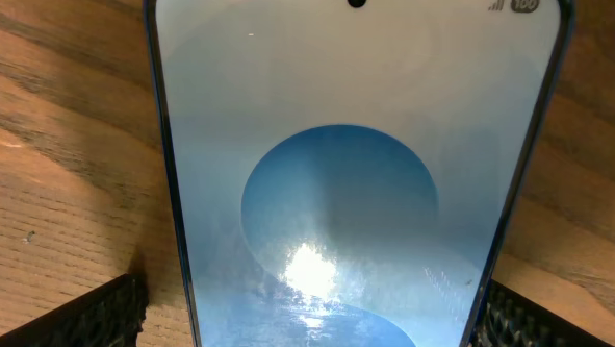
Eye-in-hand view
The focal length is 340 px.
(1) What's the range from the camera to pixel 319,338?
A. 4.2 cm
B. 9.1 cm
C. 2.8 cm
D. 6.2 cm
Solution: B
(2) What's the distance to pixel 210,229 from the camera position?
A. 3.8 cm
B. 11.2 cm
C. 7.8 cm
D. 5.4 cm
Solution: C
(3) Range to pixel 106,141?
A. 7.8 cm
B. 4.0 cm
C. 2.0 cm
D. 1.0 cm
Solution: A
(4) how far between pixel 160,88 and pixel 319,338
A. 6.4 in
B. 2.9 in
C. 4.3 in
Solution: B
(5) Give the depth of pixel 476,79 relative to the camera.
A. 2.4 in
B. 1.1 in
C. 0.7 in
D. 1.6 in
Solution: A
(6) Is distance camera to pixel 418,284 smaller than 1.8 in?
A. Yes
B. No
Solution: B
